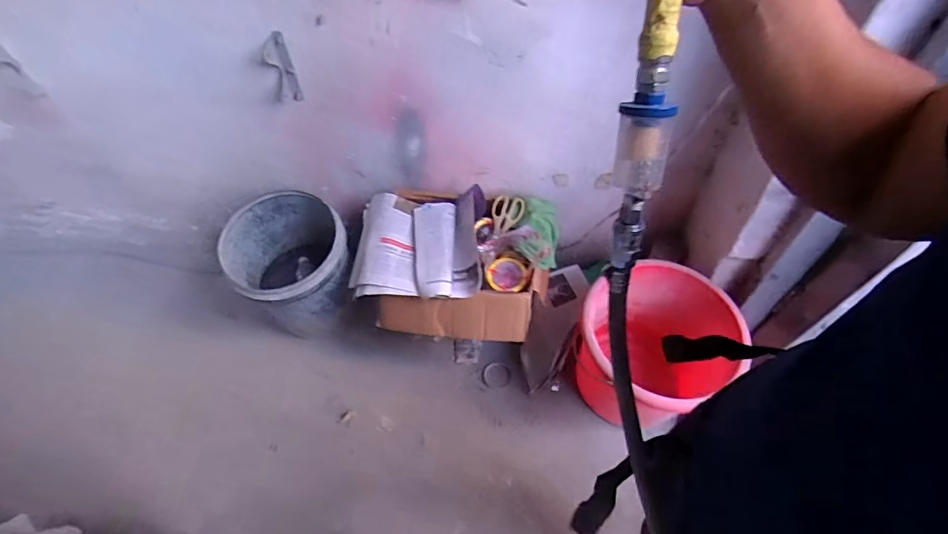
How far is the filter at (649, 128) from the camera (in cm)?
32.5
